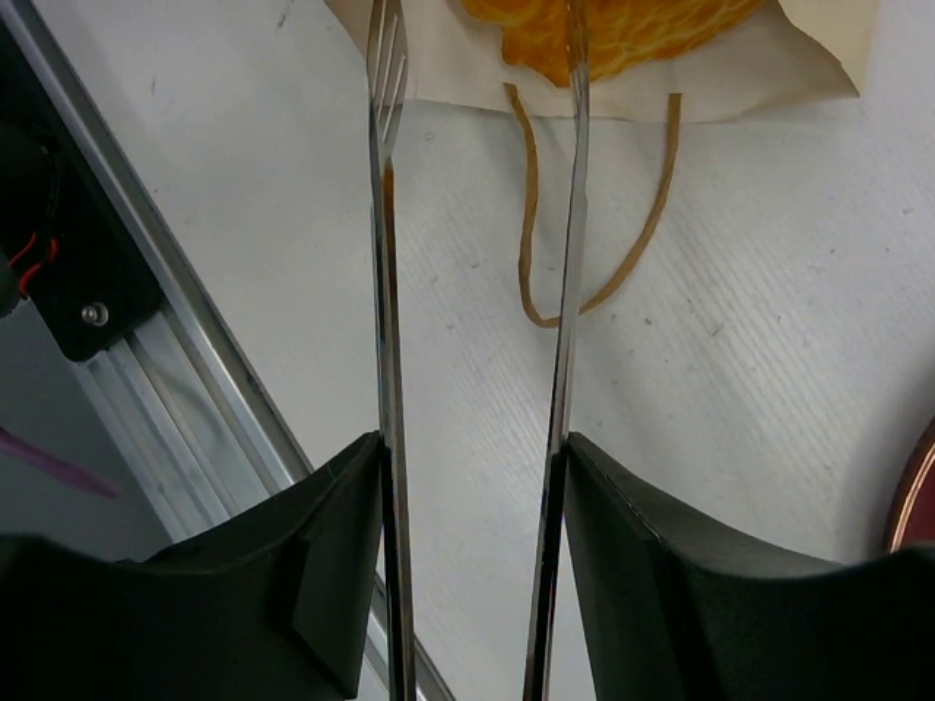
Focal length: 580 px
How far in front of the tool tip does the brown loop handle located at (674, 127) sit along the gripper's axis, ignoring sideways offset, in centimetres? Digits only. 15.2
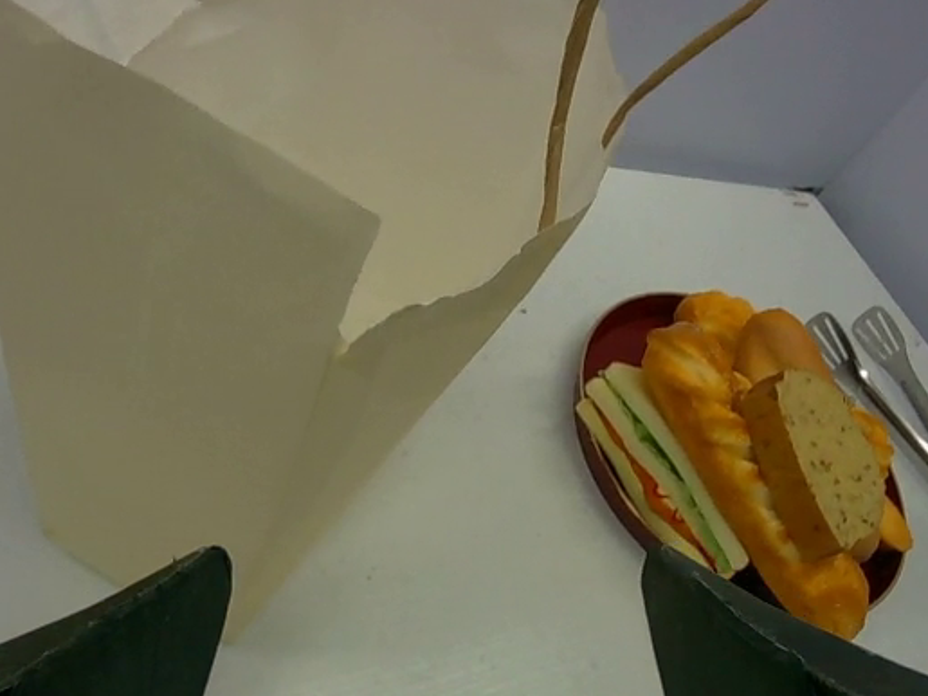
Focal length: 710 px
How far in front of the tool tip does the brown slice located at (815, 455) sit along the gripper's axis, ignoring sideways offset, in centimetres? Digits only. 18.2
